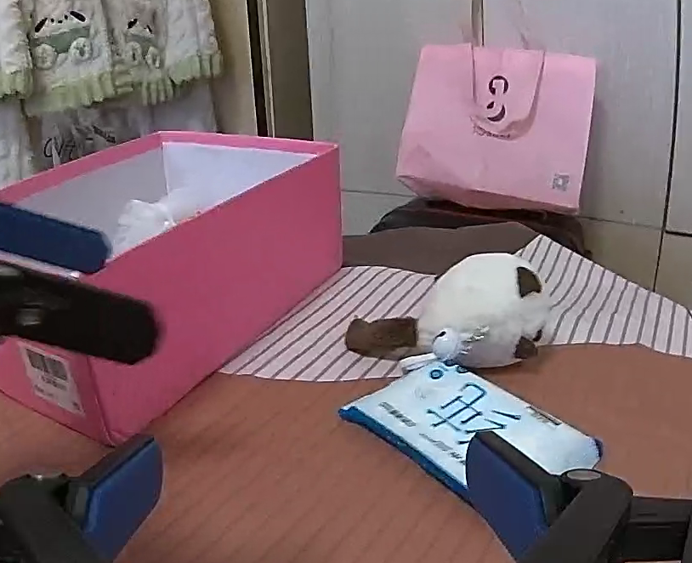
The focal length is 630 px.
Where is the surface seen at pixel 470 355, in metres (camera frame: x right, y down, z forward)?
(0.077, 0.045, 0.386)

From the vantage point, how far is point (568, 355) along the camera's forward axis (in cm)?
42.3

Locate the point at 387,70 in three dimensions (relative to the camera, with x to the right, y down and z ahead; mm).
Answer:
(80, -399, 1155)

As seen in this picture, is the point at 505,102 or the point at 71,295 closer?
the point at 71,295

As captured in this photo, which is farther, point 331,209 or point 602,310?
point 331,209

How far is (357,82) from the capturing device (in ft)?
3.908

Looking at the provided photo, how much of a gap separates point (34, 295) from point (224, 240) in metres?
0.263

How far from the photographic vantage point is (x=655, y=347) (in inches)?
16.84

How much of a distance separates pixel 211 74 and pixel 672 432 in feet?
3.907

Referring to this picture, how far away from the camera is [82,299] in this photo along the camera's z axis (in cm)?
14.6

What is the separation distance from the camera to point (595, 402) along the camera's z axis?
1.224 feet

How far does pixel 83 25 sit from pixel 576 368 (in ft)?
3.595

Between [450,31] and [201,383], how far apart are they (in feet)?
2.942

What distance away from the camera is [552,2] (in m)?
0.979

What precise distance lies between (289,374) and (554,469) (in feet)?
0.603

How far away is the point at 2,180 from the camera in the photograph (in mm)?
1120

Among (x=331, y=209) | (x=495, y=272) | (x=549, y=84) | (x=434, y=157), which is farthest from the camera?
(x=434, y=157)

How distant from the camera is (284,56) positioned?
56.39 inches

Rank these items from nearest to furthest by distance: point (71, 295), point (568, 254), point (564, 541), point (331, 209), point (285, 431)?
point (564, 541) < point (71, 295) < point (285, 431) < point (331, 209) < point (568, 254)

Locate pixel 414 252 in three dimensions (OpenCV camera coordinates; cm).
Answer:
(6.9, -3.0, 64.0)

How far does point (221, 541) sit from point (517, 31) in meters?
1.002

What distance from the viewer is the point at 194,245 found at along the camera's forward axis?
367mm

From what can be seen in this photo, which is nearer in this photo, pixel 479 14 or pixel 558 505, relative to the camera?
pixel 558 505
